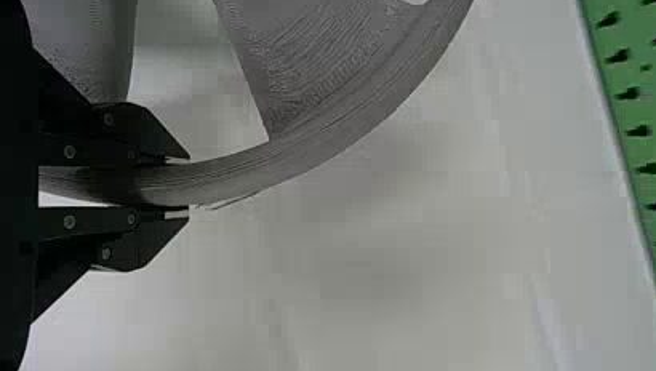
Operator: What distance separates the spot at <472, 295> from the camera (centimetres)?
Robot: 35.9
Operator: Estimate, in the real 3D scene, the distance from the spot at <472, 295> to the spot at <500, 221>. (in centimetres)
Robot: 8.7
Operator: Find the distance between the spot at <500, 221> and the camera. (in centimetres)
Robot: 38.0
